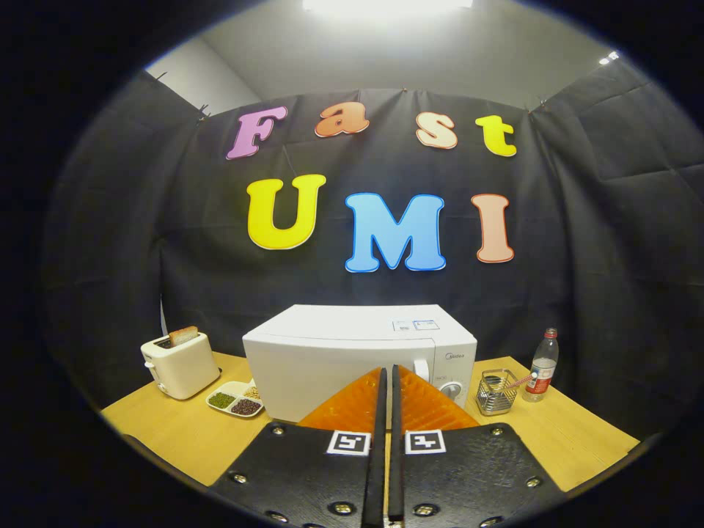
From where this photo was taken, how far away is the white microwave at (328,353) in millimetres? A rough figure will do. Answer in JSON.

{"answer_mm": 344}

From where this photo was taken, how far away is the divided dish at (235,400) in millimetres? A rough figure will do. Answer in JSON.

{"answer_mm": 453}

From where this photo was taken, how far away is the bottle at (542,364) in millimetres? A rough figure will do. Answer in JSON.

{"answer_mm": 338}

